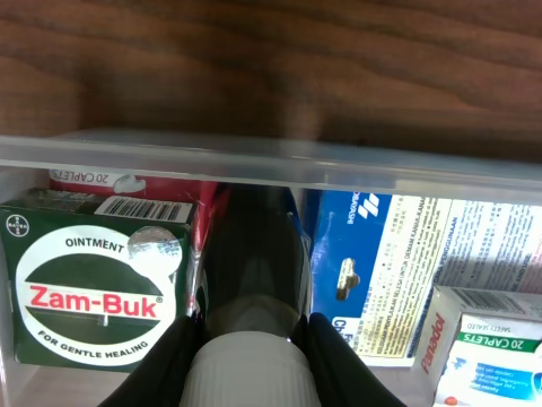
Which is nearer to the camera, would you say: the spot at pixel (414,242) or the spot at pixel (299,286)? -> the spot at pixel (299,286)
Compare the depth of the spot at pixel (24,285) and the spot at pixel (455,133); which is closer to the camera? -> the spot at pixel (24,285)
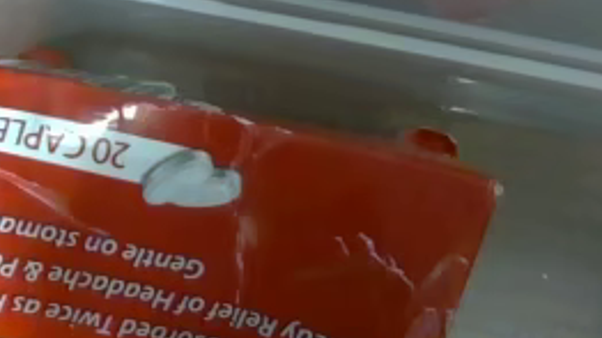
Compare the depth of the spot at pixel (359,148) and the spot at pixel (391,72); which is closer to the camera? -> the spot at pixel (359,148)
